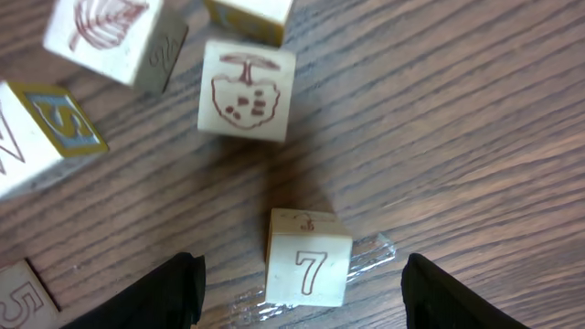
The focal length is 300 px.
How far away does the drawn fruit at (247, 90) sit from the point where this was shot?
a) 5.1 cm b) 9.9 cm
b
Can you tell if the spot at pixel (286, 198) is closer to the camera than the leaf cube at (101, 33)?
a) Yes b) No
b
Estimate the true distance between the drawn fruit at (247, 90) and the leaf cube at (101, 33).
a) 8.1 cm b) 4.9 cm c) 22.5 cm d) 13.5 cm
b
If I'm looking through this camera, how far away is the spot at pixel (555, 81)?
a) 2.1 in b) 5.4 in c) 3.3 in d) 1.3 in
b
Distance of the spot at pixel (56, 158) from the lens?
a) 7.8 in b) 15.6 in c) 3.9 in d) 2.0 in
c
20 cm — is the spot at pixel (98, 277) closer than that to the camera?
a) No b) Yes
b
